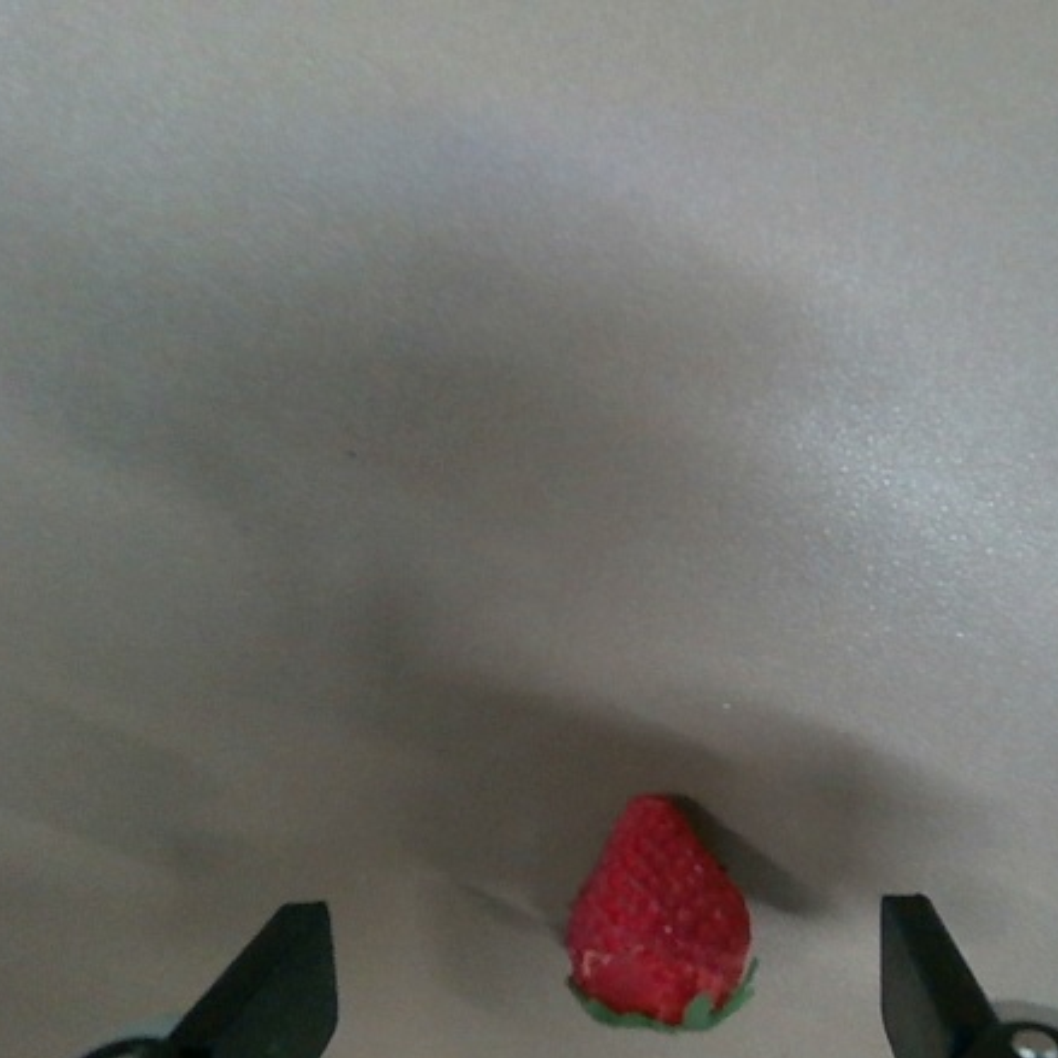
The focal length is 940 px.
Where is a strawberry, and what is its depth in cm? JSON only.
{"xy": [656, 917], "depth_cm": 14.7}
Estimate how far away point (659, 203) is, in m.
0.143
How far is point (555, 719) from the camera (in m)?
0.160
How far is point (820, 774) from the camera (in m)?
0.162
